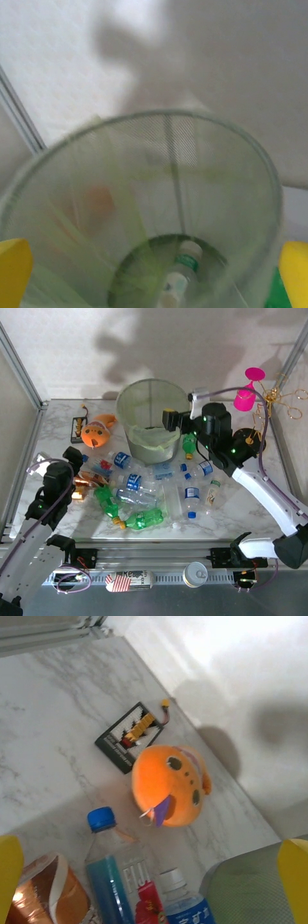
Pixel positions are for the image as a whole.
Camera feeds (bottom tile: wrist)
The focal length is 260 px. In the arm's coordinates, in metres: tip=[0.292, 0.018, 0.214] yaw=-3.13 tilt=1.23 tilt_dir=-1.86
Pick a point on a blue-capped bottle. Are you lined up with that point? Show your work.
Blue-capped bottle: pixel (110, 870)
Going straight down, the gripper lands at: (19, 894)
Offset right in the image ~ 0.082 m
Offset up in the image ~ 0.033 m
Image right, in the arm's axes = (cos(yaw), sin(yaw)) = (cos(-3.13), sin(-3.13)) = (-1.000, -0.012)
Image up, in the arm's axes = (-sin(yaw), cos(yaw)) = (0.012, -1.000)
Move = offset right * image right + offset up * image up = 0.082 * (-1.000, -0.012) + 0.033 * (0.012, -1.000) = (-0.082, -0.034) m
New position = tip + move = (0.292, 0.018) + (-0.082, -0.034) = (0.210, -0.016) m
Distance to move = sqrt((-0.082)**2 + (-0.034)**2) = 0.089 m
Lined up (within 0.02 m)? 0.089 >= 0.02, so no
